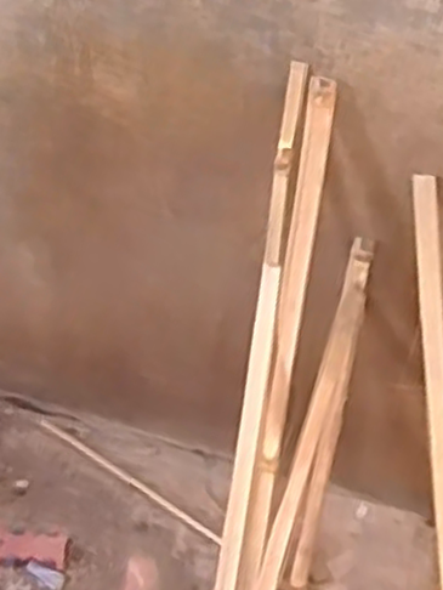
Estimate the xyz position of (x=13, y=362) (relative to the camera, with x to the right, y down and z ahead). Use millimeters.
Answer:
(-328, 103, 1326)

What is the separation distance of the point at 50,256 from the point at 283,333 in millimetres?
398

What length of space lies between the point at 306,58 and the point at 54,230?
45.7 cm

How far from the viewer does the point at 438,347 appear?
900 mm

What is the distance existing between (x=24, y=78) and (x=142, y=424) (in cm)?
56.5

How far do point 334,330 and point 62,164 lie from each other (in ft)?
1.280

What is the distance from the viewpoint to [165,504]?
1.278m

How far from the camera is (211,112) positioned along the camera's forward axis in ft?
3.037

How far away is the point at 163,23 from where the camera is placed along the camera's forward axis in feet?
2.819

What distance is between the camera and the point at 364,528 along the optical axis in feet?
4.055

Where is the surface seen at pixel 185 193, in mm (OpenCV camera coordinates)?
(-45, -124, 1006)

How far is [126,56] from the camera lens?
900 millimetres

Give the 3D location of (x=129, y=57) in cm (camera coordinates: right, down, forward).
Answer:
(-10.3, -26.6, 90.0)

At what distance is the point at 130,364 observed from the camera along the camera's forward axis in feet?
4.045

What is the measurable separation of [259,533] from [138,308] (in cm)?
34.1

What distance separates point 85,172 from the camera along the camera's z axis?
1.038 meters

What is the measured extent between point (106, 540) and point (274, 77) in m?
0.712

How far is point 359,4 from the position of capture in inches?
30.90
